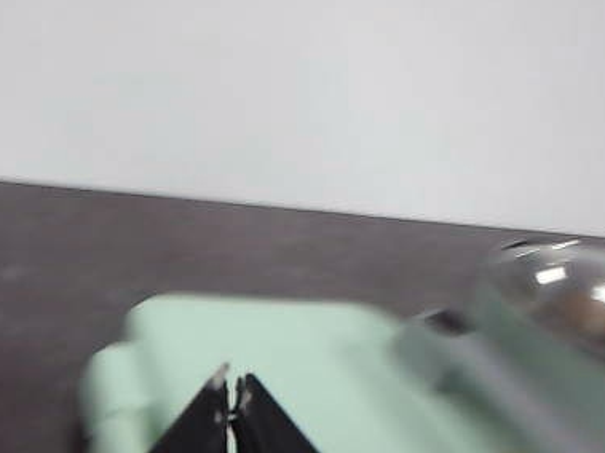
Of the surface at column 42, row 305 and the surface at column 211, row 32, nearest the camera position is the surface at column 42, row 305.
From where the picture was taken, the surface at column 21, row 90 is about 669 millimetres away.
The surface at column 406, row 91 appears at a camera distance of 839 millimetres.
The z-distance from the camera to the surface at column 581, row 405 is 354 millimetres.
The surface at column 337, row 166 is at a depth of 848 millimetres.
